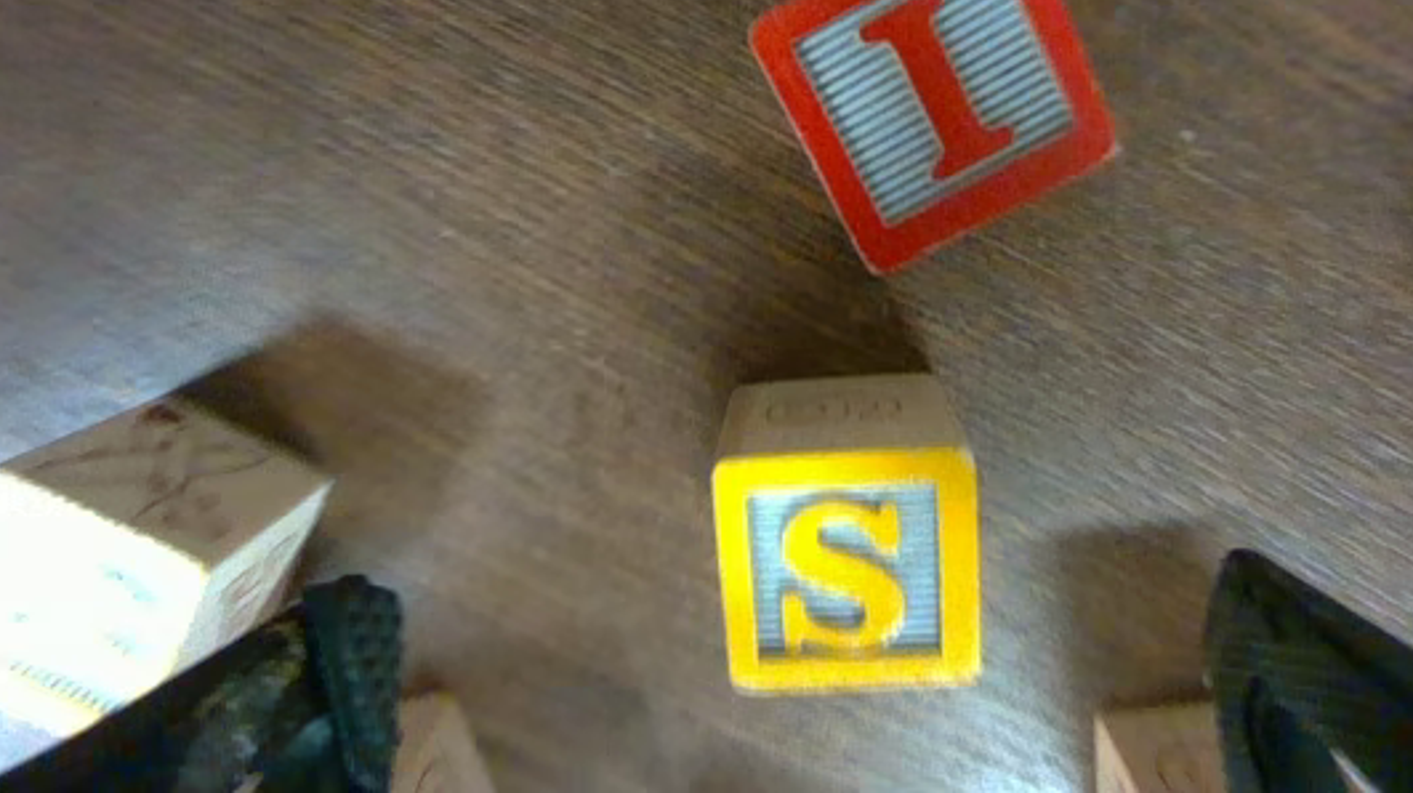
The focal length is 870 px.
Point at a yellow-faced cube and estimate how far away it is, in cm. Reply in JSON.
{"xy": [842, 464], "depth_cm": 10.0}
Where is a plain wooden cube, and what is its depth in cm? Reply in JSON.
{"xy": [126, 536], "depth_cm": 10.6}
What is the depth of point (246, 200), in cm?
12.9
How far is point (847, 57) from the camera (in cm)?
9.1
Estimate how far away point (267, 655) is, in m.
0.071
